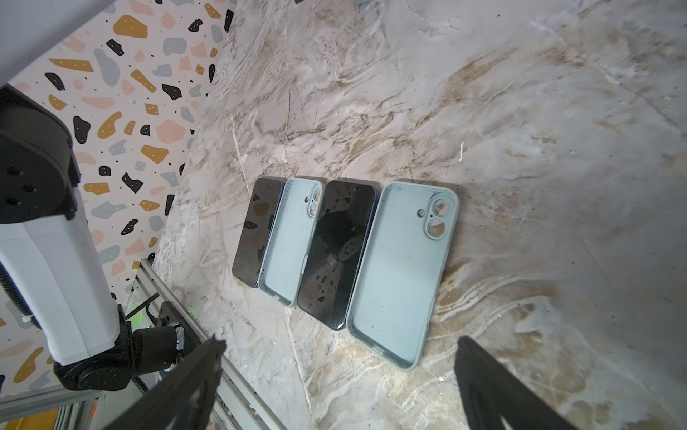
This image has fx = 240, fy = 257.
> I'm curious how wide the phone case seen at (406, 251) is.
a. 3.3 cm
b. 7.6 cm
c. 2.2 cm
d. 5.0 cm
b. 7.6 cm
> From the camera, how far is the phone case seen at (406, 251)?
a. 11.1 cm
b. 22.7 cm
b. 22.7 cm
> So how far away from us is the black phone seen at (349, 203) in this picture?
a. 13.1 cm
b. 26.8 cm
b. 26.8 cm
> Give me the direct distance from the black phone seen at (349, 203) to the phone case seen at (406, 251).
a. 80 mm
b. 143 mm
a. 80 mm
